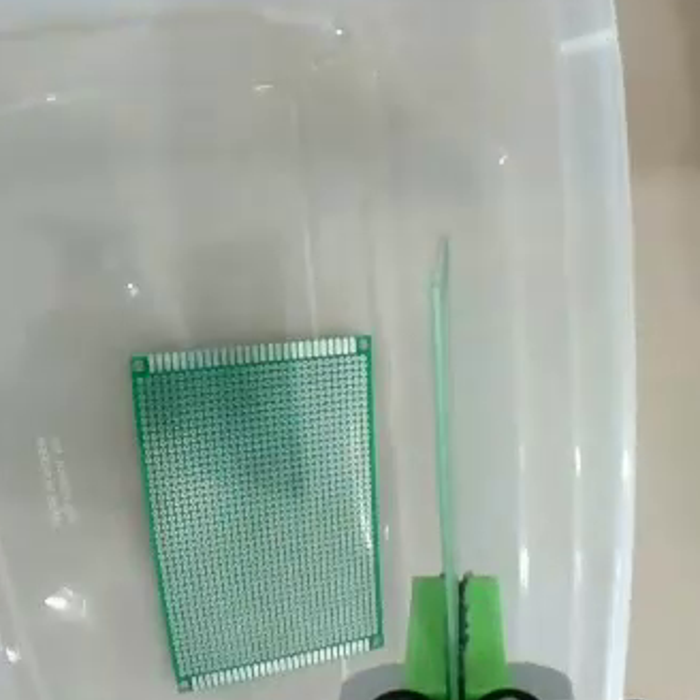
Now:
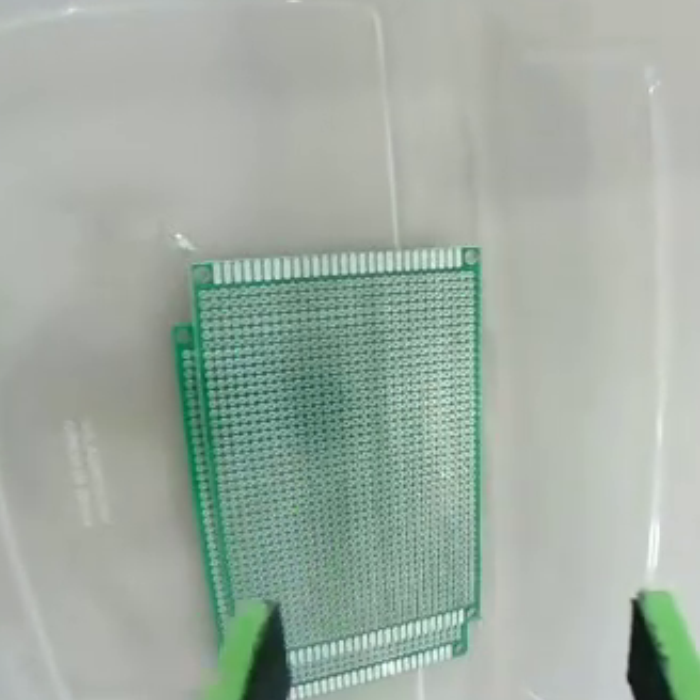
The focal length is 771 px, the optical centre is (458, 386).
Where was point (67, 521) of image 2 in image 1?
[39, 522]
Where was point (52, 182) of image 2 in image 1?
[27, 242]
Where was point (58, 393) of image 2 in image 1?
[33, 415]
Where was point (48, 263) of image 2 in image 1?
[24, 308]
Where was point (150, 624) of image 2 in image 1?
[109, 612]
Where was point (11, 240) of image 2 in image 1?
out of view
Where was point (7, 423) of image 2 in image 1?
out of view
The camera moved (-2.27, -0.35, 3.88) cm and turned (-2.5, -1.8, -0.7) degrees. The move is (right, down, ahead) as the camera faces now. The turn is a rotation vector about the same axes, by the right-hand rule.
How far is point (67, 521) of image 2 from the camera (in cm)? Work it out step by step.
Match in image 1: (39, 522)
Lens distortion: too large to triangulate
Depth: about 18.3 cm
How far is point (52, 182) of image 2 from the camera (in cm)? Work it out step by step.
Match in image 1: (27, 242)
Lens distortion: too large to triangulate
Depth: about 16.3 cm
